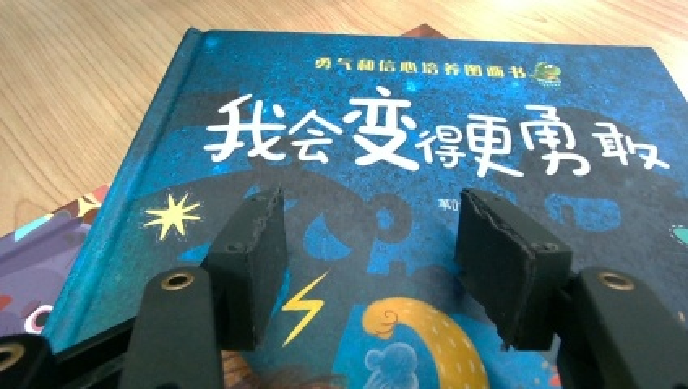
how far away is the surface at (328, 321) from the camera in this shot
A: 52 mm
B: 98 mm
B
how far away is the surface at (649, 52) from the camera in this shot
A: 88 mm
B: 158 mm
B
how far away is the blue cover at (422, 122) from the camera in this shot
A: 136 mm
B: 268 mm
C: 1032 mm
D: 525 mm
A
